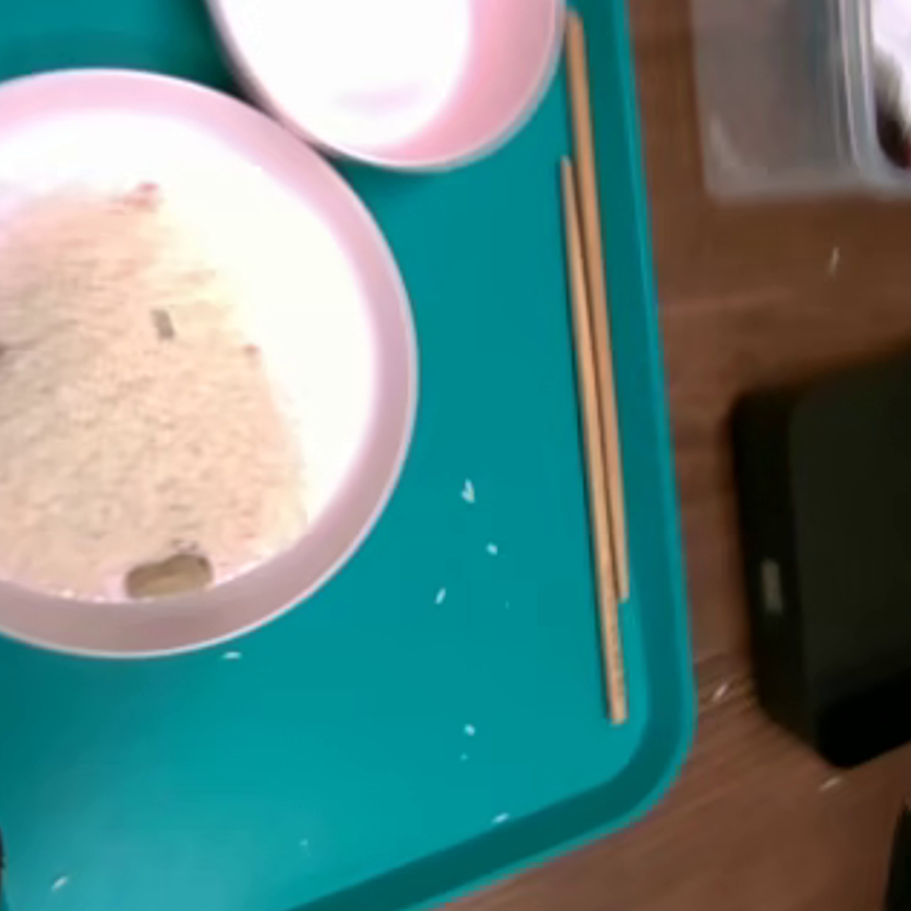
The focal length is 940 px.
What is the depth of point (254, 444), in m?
0.330
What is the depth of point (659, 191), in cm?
39.7
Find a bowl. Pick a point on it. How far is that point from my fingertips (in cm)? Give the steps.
Where the fingertips would meet: at (438, 834), depth: about 9.5 cm
Bowl: at (90, 130), depth: about 29.2 cm
Forward = object depth - fingertip depth = 29.2 - 9.5 = 19.7 cm
Right of the fingertips: about -11.1 cm
Down from the fingertips: about -15.1 cm
Total distance = sqrt(forward^2 + right^2 + down^2) = sqrt(19.7^2 + (-11.1)^2 + (-15.1)^2) = 27.2 cm
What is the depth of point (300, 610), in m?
0.353
